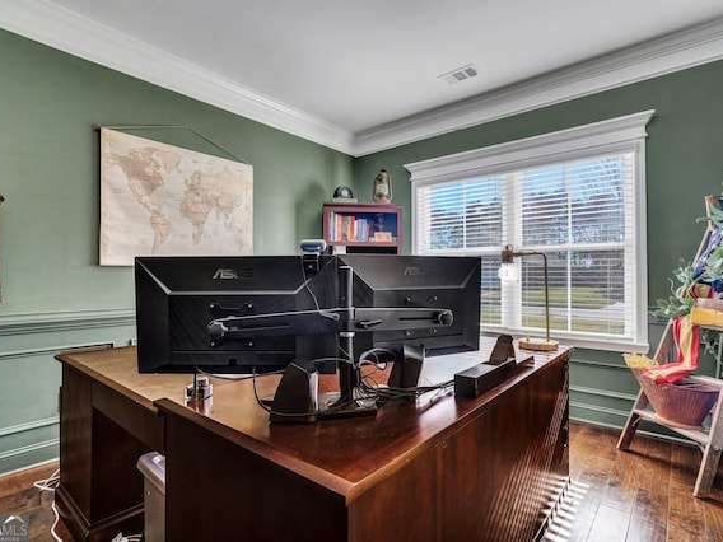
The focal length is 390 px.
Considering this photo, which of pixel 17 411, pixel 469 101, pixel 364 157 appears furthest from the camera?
pixel 364 157

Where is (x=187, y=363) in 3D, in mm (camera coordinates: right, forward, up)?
(-491, 1081, -260)

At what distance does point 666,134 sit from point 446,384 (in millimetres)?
2753

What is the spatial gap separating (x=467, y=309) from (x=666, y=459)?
6.99ft

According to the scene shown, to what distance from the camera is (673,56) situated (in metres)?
2.69

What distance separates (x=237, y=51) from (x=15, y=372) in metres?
2.52

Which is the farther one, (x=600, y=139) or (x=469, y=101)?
(x=469, y=101)

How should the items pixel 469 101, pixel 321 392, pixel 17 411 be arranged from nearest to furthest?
pixel 321 392 → pixel 17 411 → pixel 469 101

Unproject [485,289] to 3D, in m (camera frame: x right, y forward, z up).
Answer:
(1.16, 3.62, -0.17)

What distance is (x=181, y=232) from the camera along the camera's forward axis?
2963mm

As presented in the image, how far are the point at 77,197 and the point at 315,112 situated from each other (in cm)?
223

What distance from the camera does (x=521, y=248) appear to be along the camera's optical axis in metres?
3.39

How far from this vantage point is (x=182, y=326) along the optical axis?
3.51 feet

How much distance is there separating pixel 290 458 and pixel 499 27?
113 inches

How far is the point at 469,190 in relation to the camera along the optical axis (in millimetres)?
3723

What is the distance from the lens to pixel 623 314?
2.91 metres

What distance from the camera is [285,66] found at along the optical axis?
299 cm

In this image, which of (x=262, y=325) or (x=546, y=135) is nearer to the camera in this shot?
(x=262, y=325)

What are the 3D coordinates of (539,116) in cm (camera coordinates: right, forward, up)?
(150, 329, 131)

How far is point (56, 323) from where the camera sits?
2.36 meters

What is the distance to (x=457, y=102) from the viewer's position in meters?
3.64

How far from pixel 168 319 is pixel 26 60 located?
2.35 m

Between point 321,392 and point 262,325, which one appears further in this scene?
point 321,392
